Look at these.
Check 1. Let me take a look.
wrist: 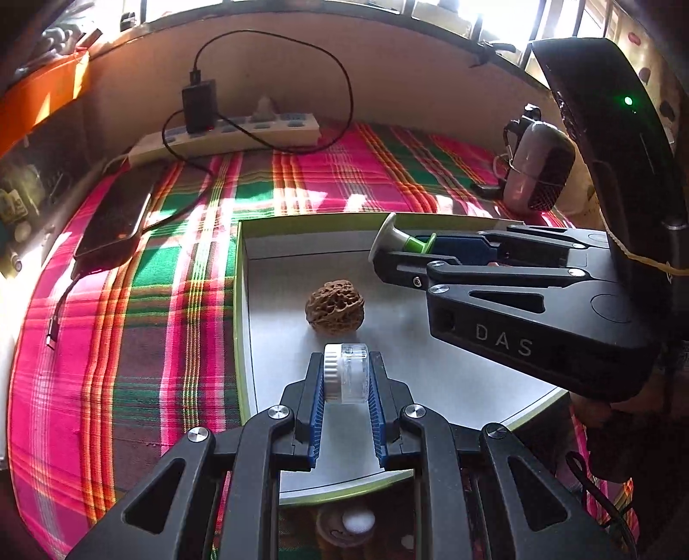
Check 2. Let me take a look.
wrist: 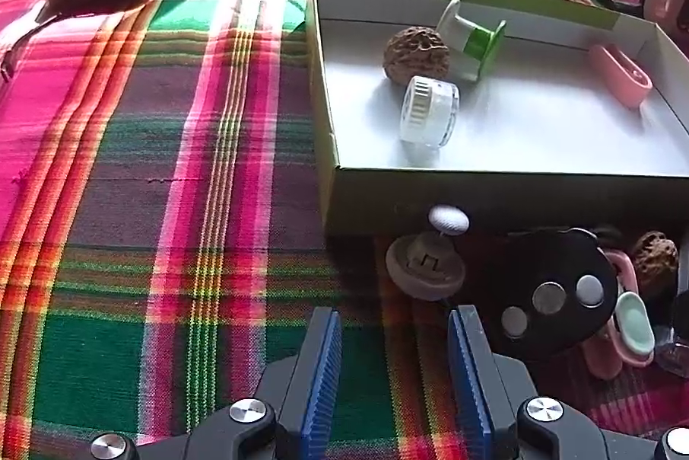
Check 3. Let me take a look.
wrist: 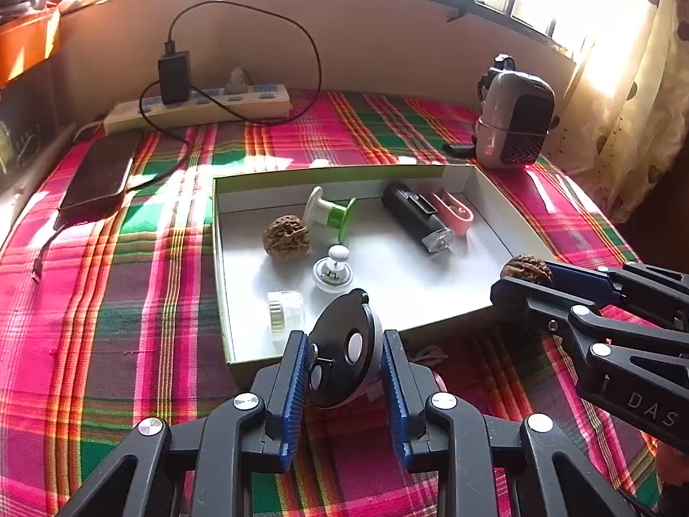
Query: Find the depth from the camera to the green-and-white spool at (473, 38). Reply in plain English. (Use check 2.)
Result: It's roughly 8.8 inches from the lens.
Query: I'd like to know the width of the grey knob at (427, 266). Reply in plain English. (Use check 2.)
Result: Best guess: 0.9 inches.
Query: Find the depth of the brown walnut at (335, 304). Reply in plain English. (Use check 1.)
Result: Close to 5.1 inches.
